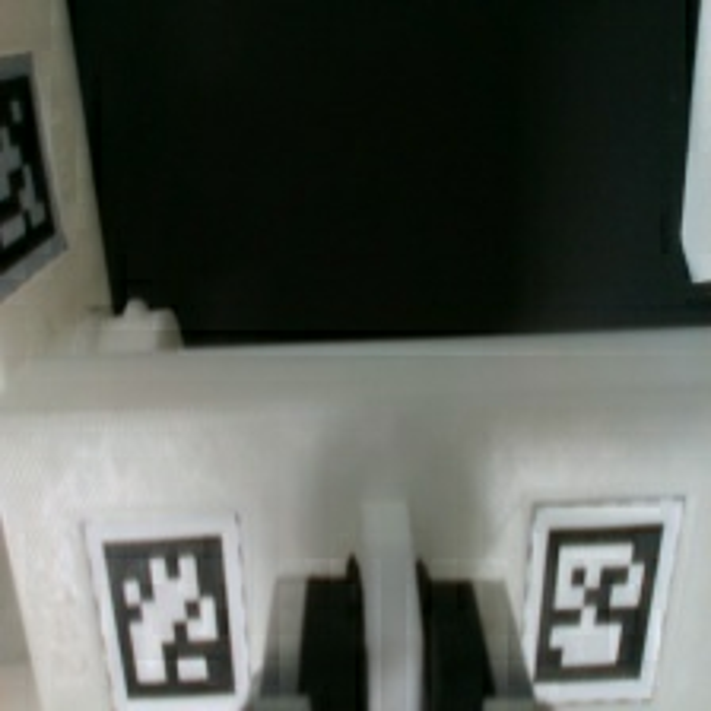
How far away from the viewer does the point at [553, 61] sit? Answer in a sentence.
The depth of the point at [553, 61] is 12.9 centimetres.
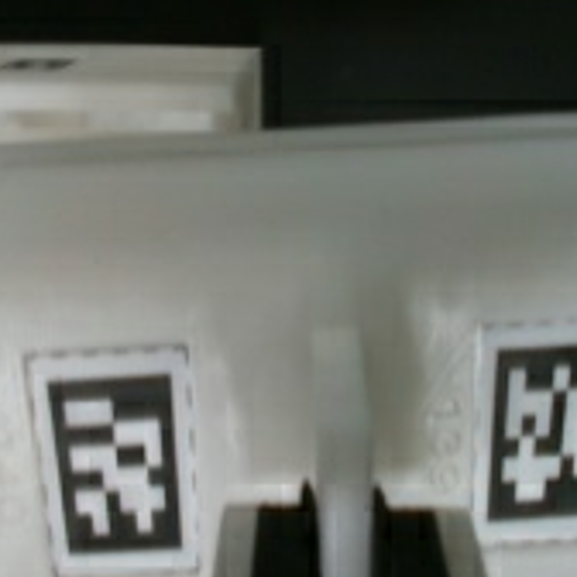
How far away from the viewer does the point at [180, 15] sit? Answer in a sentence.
The depth of the point at [180, 15] is 18.5 centimetres.
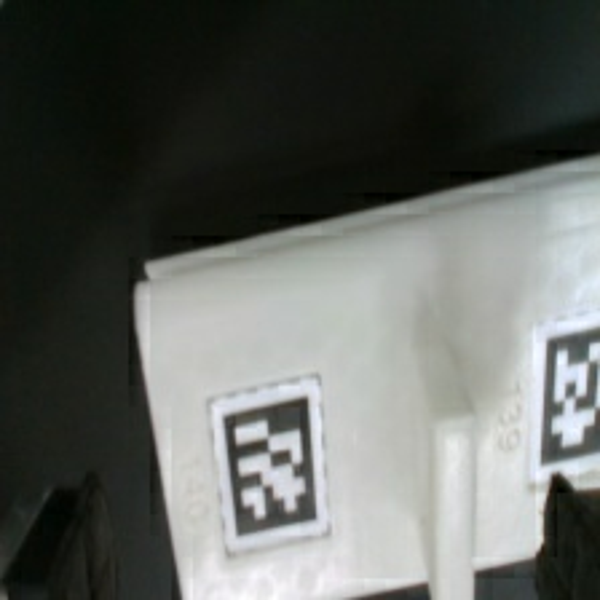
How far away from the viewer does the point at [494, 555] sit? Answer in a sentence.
The depth of the point at [494, 555] is 10.7 centimetres.
